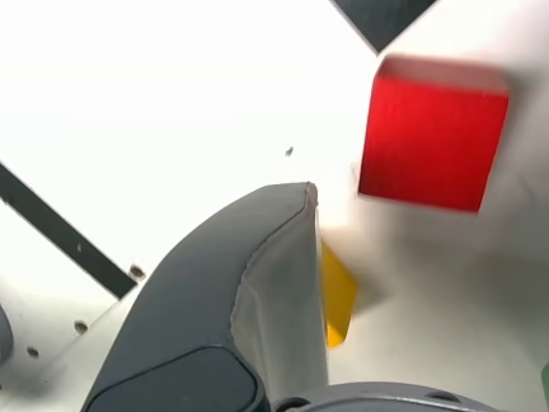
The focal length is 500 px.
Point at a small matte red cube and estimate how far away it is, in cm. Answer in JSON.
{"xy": [437, 112], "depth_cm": 14.9}
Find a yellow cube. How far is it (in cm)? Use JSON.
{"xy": [338, 282], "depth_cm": 22.1}
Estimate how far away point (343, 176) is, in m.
0.208
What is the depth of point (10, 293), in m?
0.291
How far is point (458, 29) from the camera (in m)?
0.171
